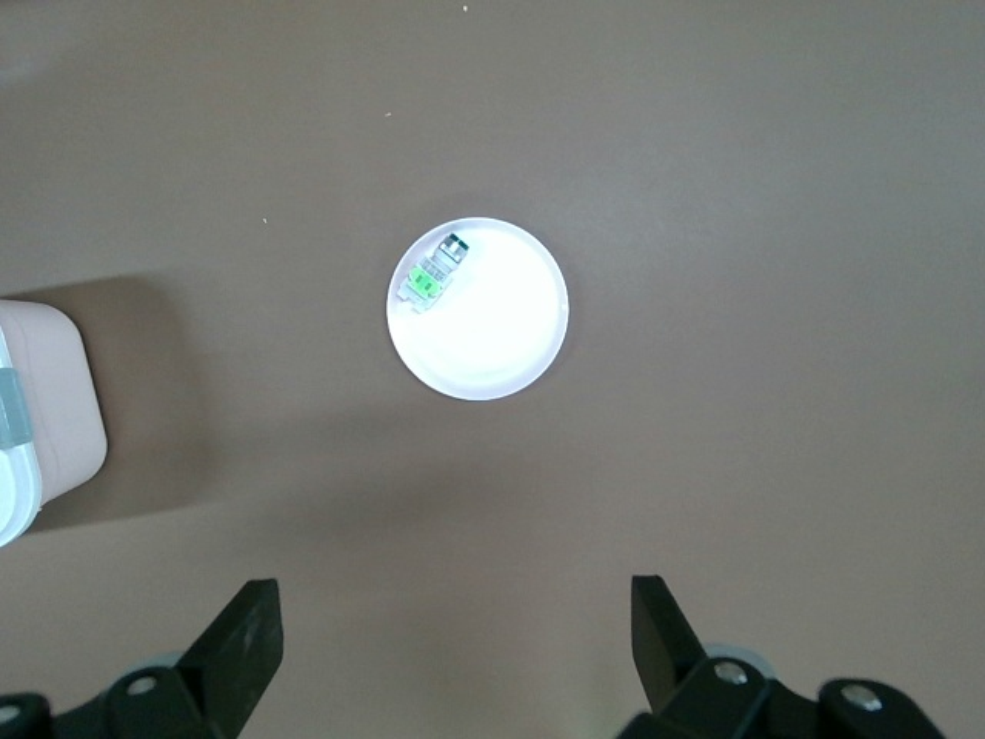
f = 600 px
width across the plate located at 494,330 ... 0.186 m
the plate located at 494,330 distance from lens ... 0.620 m
